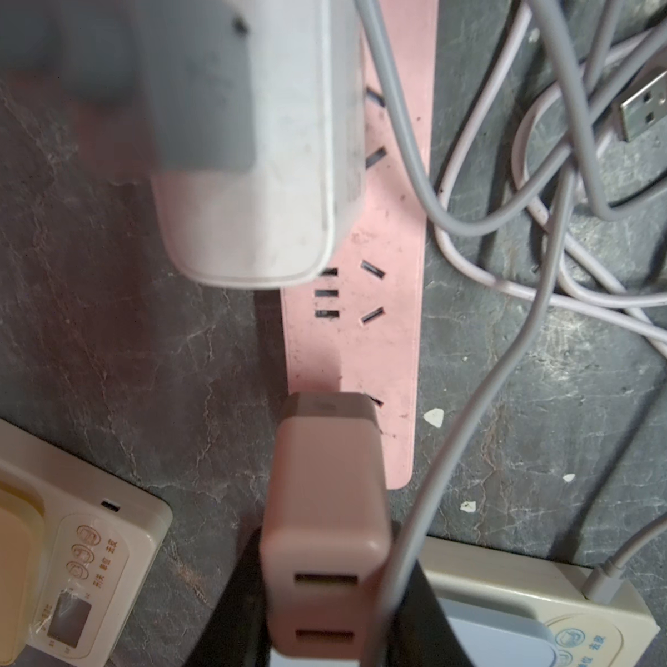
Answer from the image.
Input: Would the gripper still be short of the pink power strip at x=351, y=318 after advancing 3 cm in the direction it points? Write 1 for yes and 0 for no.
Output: 1
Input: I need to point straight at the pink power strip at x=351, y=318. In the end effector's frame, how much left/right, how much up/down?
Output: right 0.9 cm and up 3.8 cm
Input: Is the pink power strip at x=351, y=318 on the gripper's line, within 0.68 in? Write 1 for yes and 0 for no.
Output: 0
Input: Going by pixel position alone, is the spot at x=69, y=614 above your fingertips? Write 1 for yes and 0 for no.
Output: 0
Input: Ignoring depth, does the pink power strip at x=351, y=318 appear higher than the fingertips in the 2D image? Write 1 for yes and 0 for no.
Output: 1
